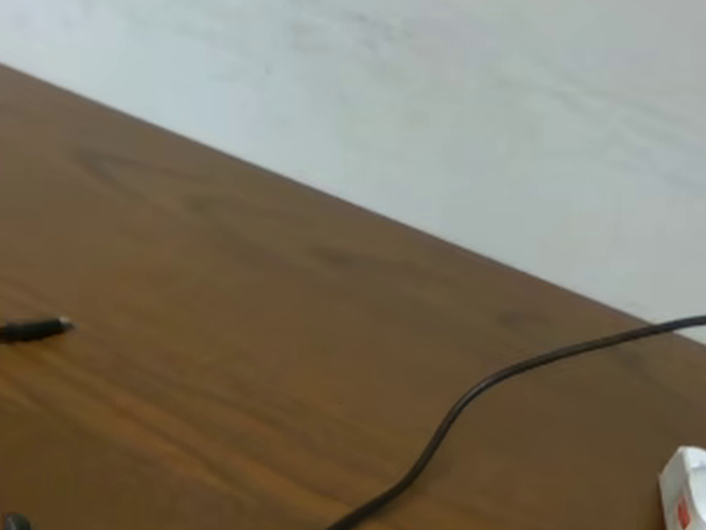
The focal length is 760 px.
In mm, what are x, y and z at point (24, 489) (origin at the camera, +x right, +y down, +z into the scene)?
(-129, 89, 301)

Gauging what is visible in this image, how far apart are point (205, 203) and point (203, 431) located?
24.7 cm

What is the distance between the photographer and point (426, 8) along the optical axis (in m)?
0.563

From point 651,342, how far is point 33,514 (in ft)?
1.473

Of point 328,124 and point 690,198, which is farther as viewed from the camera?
point 328,124

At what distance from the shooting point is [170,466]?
330 millimetres

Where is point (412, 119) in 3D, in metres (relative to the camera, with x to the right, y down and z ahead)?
(0.048, -0.113, 0.597)

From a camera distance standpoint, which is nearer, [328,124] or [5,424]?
[5,424]

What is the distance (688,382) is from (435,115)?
0.277 metres

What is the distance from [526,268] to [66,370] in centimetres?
38.0

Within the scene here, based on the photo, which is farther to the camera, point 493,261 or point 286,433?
point 493,261

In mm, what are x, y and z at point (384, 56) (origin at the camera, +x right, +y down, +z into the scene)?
(25, -158, 586)

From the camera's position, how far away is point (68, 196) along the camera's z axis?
1.708ft

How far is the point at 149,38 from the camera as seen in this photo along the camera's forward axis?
63.3 centimetres

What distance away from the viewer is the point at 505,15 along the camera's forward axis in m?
0.550

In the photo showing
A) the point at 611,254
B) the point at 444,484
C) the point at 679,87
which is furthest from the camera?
the point at 611,254

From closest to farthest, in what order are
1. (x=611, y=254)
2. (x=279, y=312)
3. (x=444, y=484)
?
1. (x=444, y=484)
2. (x=279, y=312)
3. (x=611, y=254)

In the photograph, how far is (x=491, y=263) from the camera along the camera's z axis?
61.1cm

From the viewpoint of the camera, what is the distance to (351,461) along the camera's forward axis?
1.189 ft

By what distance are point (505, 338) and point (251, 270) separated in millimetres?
177

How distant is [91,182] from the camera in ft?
1.792

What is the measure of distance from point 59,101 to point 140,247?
236mm

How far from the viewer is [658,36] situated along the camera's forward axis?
1.733 ft
